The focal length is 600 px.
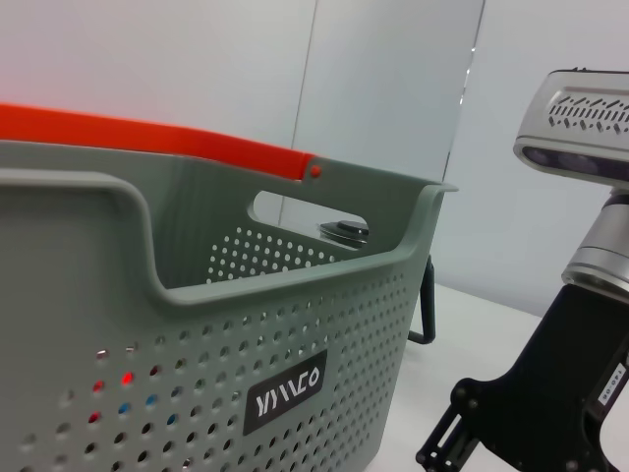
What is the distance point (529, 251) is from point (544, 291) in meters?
0.064

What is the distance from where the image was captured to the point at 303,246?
47.3cm

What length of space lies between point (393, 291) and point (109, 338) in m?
0.196

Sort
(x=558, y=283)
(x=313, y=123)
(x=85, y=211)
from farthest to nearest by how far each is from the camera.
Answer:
(x=558, y=283), (x=313, y=123), (x=85, y=211)

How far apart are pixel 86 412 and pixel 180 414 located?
0.127ft

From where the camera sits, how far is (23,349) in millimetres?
156

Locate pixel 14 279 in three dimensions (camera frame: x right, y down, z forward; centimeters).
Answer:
(-7.2, 1.0, 14.8)

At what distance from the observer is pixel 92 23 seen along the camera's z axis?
431 millimetres

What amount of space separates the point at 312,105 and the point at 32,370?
53.6 cm

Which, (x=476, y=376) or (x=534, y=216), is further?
(x=534, y=216)

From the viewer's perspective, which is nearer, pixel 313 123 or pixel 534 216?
pixel 313 123

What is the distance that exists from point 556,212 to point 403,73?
1.035 ft

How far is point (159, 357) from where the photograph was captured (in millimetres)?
195

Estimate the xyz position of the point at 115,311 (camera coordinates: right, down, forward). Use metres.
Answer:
(-0.056, 0.021, 0.175)

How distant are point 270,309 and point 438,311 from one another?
60.7cm

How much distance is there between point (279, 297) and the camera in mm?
235

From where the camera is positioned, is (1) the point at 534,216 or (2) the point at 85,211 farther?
(1) the point at 534,216

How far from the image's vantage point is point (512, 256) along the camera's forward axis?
3.034ft

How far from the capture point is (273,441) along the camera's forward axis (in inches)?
10.39

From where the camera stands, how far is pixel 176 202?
0.501 meters

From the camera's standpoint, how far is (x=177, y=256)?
1.672ft

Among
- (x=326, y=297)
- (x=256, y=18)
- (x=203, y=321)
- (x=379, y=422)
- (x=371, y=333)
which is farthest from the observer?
(x=256, y=18)

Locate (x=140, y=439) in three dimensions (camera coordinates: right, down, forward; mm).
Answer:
(-55, 65, 197)
